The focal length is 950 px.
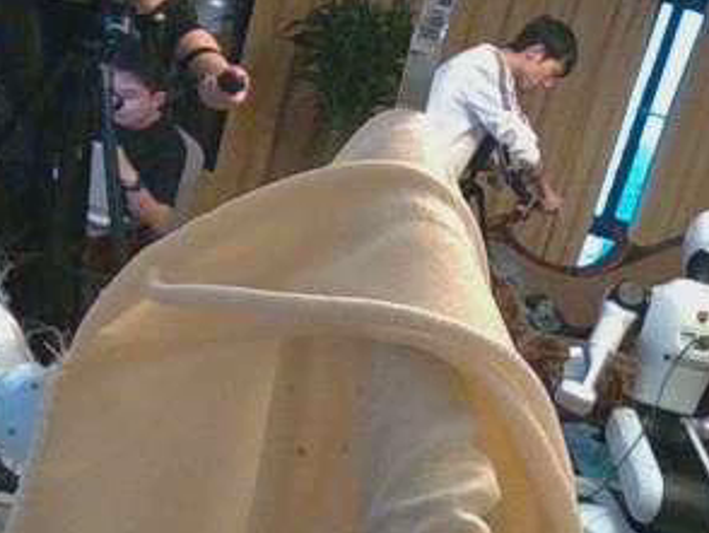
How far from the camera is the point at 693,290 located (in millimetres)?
2776

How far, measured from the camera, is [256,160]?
513.8 centimetres

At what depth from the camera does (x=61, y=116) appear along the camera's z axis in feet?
6.281

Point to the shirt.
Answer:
(300,411)

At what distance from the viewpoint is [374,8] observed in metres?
4.745

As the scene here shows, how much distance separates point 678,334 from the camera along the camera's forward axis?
107.78 inches

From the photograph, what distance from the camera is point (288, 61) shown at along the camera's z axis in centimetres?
507.5

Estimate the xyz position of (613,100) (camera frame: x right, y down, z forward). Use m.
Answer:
(1.372, -0.873, 5.092)

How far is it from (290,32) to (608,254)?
2.092 meters

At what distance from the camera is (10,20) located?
1801 mm

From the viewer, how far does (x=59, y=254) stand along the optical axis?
202.7cm

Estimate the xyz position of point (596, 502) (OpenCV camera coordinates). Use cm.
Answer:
(70.7, 68.8, 268.8)
